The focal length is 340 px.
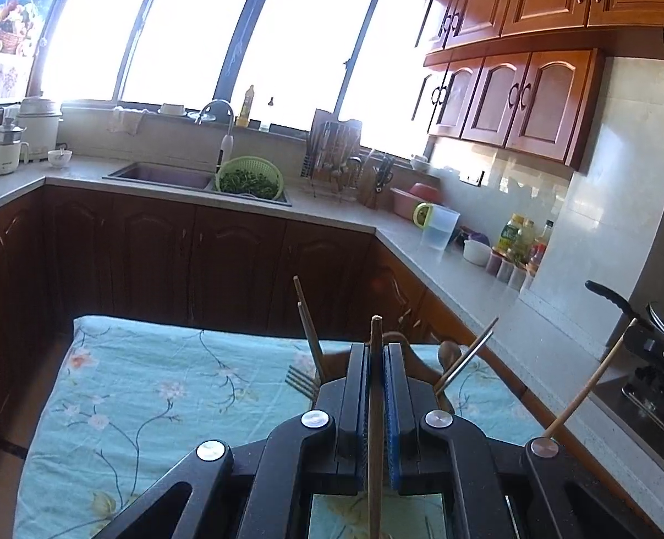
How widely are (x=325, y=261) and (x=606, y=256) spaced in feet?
3.551

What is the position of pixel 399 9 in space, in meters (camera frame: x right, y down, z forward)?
(0.396, -1.769, 1.795)

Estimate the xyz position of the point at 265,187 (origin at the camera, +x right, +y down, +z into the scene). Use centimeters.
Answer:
(-31.8, -38.4, 157.2)

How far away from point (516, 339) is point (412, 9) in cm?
225.5

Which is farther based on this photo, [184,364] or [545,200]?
[545,200]

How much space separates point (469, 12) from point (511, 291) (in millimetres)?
1366

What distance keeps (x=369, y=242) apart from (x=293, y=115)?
3.386 feet

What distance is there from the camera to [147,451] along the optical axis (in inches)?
12.94

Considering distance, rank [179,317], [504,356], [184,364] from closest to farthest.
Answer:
1. [184,364]
2. [504,356]
3. [179,317]

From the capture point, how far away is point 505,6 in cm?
97.5

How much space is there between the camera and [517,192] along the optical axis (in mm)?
1317

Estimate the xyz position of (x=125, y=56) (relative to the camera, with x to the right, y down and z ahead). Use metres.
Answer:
(-1.307, -1.262, 1.490)

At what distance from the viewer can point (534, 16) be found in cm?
82.5

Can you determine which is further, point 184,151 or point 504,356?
point 184,151

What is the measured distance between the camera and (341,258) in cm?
148.3

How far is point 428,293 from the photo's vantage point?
0.987 metres

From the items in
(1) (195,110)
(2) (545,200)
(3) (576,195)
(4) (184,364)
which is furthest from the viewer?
(1) (195,110)

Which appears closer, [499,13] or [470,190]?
[499,13]

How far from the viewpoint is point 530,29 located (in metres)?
0.849

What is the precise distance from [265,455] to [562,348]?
0.882 meters

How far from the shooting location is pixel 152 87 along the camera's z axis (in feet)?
5.421

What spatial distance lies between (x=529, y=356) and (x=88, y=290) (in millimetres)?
1640

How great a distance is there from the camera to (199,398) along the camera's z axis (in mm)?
441
